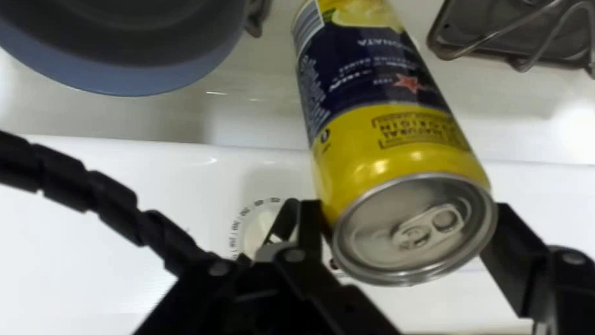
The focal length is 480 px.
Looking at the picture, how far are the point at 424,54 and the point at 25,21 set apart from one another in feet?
1.189

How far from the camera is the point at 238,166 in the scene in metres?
0.379

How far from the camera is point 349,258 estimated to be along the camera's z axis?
15.7 cm

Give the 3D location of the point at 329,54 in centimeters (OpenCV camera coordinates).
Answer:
(1.2, -4.3, 18.3)

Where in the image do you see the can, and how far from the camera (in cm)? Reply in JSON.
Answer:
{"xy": [376, 81], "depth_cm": 16.3}

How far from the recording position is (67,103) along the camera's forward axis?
1.426 ft

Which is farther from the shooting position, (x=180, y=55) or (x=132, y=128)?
(x=132, y=128)

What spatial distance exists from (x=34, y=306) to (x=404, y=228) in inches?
10.43

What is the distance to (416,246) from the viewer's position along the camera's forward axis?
15.6 cm

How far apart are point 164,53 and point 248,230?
0.146m

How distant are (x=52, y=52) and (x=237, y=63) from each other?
17.9cm

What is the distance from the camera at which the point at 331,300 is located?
9.6 centimetres

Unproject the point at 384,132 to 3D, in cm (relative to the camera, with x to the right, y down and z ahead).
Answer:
(2.7, -1.1, 14.6)

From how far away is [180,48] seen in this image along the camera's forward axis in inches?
14.22

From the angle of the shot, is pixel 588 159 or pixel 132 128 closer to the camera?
pixel 132 128

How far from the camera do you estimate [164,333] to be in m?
0.093

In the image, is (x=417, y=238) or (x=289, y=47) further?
(x=289, y=47)

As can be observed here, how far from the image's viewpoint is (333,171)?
0.151 m
